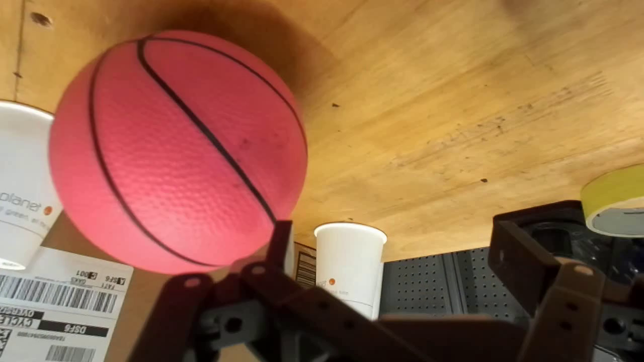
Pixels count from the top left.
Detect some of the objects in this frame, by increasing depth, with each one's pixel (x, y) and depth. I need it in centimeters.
- pink basketball: [174, 152], 13.6 cm
- yellow tape roll: [613, 202], 25.4 cm
- white paper cup: [29, 203], 26.8 cm
- white paper cup: [348, 263], 40.0 cm

